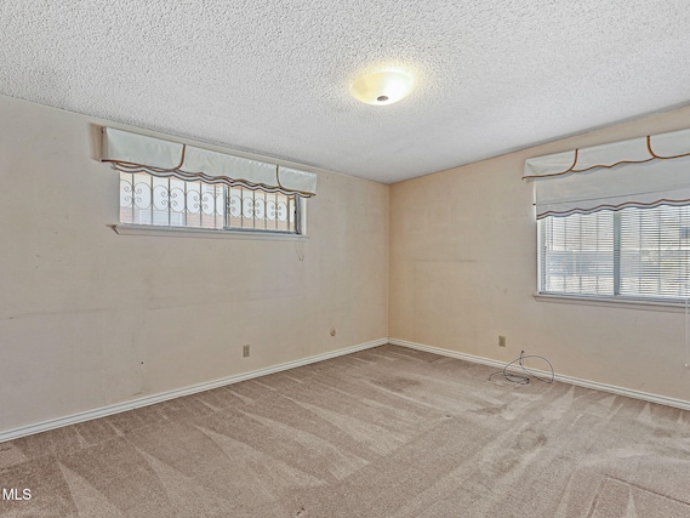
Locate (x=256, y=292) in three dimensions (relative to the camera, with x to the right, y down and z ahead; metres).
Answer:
(-0.92, 0.35, 3.66)

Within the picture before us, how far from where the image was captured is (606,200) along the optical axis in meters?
3.21

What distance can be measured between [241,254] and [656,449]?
11.4ft

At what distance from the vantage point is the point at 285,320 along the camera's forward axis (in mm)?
3925

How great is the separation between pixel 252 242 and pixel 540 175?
2.96 metres

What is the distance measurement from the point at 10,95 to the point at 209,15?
5.79 ft

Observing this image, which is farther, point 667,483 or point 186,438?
point 186,438

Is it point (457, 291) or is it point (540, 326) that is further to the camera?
point (457, 291)

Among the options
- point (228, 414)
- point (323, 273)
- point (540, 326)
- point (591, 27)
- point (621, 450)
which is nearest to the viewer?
point (591, 27)

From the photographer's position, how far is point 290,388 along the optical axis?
10.8ft

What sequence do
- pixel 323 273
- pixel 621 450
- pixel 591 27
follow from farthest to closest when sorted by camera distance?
pixel 323 273, pixel 621 450, pixel 591 27

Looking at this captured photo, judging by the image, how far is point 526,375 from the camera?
366 centimetres

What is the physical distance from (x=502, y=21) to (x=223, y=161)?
2.53 metres

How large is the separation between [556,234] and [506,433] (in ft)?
6.89

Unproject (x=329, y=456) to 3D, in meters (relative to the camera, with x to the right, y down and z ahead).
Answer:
(-0.10, 1.20, 2.15)

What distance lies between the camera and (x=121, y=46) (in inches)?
73.1

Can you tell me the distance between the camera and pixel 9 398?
7.64ft

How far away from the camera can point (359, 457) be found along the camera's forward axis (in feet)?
7.03

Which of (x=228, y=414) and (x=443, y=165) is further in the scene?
(x=443, y=165)

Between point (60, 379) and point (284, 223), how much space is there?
241 centimetres

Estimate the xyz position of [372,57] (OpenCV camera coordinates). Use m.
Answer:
(0.16, -1.15, 2.03)

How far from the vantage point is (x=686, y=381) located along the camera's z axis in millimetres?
2851

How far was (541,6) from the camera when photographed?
165 cm
